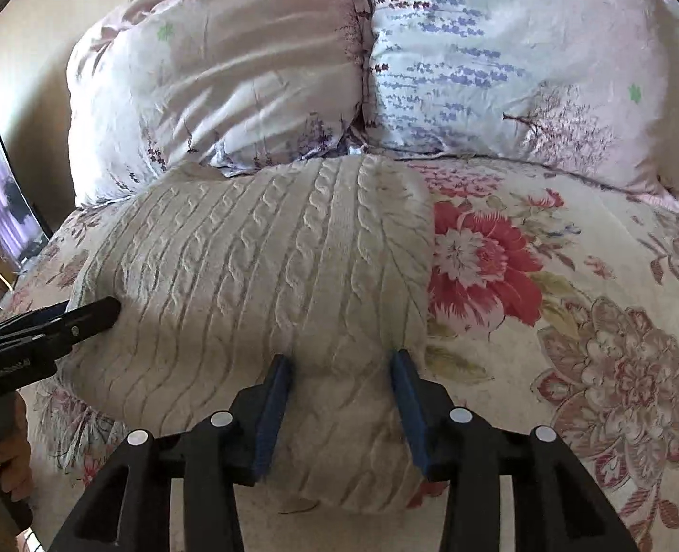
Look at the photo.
depth from camera for the spot at pixel (368, 94)
[A] 10.9 centimetres
[B] 43.8 centimetres
[C] 27.5 centimetres
[D] 17.3 centimetres
C
Give me the range from the camera to the spot at pixel (407, 179).
[A] 12.9 centimetres
[B] 18.4 centimetres
B
Which has the larger depth value, the spot at pixel (131, 367) or the spot at pixel (198, 210)?
[A] the spot at pixel (198, 210)
[B] the spot at pixel (131, 367)
A
How much distance lies between the spot at pixel (198, 210) and the spot at pixel (345, 389), point to point?
[A] 7.6 centimetres
[B] 14.4 centimetres
B
Is the spot at pixel (179, 270) at a shallower depth than the spot at pixel (345, 389)?
[A] Yes
[B] No
B
